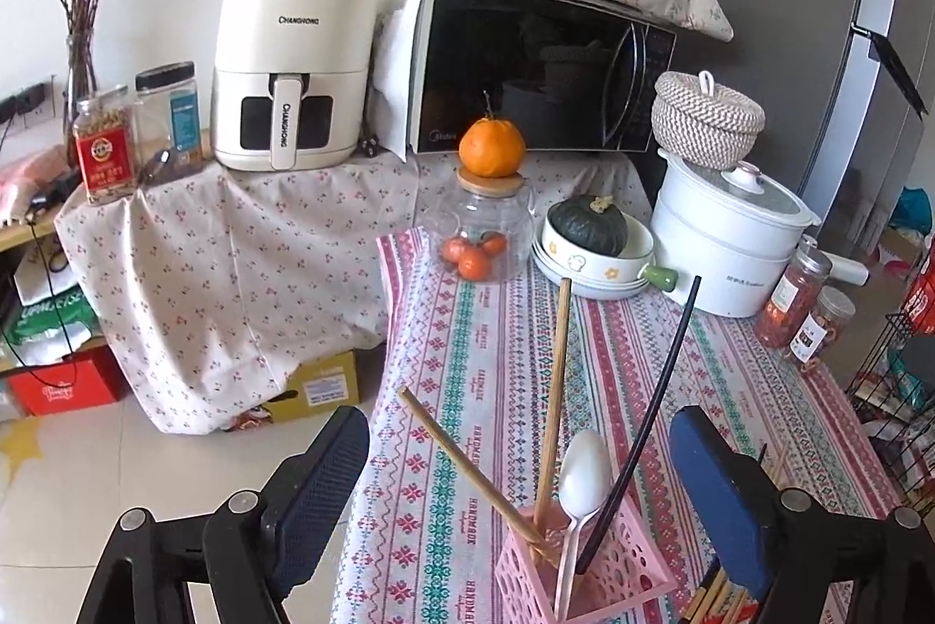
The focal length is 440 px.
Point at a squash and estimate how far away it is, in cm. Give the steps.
Pixel: (592, 223)
Edge pixels: (549, 221), (627, 227)
Apparent span = sqrt((627 - 549)^2 + (227 - 221)^2) = 78 px
Physical span: about 10.3 cm
Distance from the camera = focal length * physical span / apparent span = 440 * 10.3 / 78 = 58.1 cm
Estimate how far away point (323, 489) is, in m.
0.080
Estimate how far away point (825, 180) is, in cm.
63.9
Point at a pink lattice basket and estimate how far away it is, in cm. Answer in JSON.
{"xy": [627, 576], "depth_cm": 22.7}
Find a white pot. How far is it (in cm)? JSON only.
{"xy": [730, 229], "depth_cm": 50.6}
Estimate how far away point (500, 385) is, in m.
0.423
